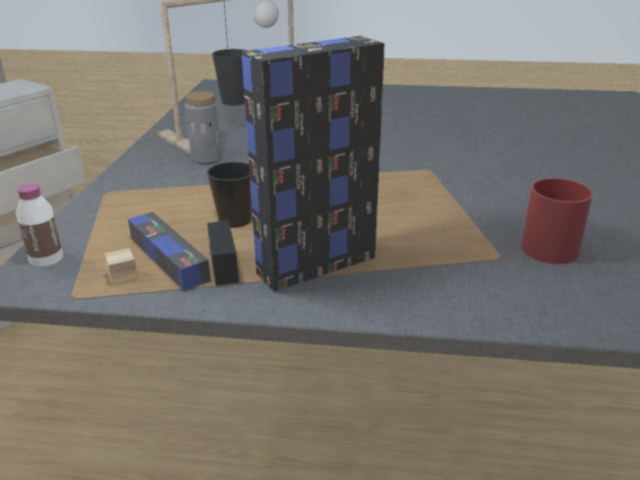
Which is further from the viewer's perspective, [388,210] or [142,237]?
[388,210]

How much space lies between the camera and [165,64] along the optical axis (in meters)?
5.058

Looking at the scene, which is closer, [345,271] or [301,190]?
[301,190]

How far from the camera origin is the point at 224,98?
1387 mm

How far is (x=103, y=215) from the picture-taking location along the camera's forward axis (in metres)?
1.099

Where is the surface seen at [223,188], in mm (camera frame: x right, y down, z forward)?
(-156, -83, 1009)

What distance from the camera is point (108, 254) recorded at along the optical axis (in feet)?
2.980

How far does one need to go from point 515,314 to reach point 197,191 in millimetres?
634

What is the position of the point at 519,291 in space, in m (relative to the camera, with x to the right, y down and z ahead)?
(0.284, 0.073, 0.887)

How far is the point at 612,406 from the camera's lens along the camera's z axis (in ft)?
5.553

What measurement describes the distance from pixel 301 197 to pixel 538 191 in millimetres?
393

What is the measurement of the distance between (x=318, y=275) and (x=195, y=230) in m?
0.254

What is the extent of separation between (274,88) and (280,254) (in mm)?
232

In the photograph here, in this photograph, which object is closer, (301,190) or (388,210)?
(301,190)

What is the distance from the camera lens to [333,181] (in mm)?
859

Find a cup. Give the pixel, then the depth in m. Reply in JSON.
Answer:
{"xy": [231, 192], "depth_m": 1.013}

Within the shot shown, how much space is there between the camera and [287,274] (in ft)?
2.907

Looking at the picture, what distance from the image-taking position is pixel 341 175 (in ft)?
2.828
